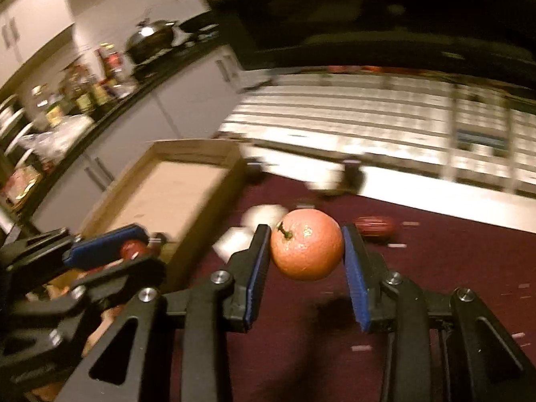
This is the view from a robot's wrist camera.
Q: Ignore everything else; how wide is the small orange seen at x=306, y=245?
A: 3.3 centimetres or so.
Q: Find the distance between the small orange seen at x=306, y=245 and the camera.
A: Its depth is about 10.3 centimetres.
